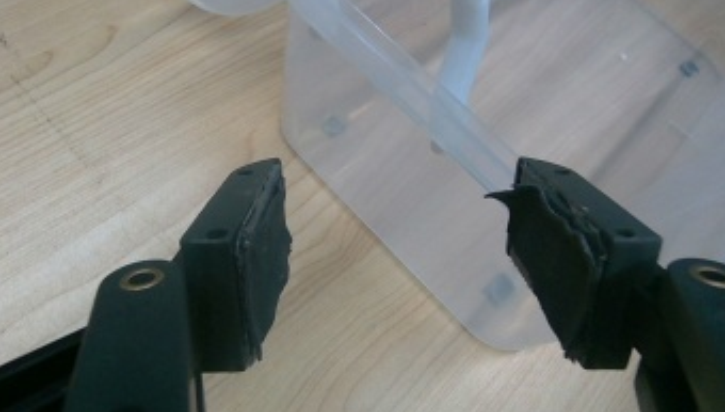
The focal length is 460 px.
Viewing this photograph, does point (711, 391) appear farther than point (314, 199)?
No

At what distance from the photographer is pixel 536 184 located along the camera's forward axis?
0.099 metres

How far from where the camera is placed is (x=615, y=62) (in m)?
0.321

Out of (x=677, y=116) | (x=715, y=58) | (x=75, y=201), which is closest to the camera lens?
(x=75, y=201)

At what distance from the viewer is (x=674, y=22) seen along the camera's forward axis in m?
0.361

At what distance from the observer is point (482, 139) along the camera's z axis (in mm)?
132

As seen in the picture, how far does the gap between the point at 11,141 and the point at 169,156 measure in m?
0.068

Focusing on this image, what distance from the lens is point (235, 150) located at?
0.230 m

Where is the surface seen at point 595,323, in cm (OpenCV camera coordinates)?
(4.0, 2.0, 8.0)

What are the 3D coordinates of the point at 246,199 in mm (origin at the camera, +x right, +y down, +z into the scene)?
(-22, -1, 90)

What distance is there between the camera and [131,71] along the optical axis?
0.778 feet

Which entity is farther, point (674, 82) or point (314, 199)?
point (674, 82)

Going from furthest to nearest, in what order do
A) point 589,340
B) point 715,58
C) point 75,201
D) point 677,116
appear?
1. point 715,58
2. point 677,116
3. point 75,201
4. point 589,340

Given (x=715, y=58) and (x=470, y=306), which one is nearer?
(x=470, y=306)

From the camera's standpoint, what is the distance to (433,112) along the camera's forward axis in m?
0.138

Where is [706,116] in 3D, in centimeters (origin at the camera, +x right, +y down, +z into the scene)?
(24.1, -6.3, 31.8)

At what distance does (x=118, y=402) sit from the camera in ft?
0.168

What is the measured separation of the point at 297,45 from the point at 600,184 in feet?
0.638

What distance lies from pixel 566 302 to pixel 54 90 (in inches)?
9.61

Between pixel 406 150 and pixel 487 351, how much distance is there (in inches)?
4.19

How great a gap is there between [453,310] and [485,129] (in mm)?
106

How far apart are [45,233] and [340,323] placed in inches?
5.13

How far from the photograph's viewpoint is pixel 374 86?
0.160 meters
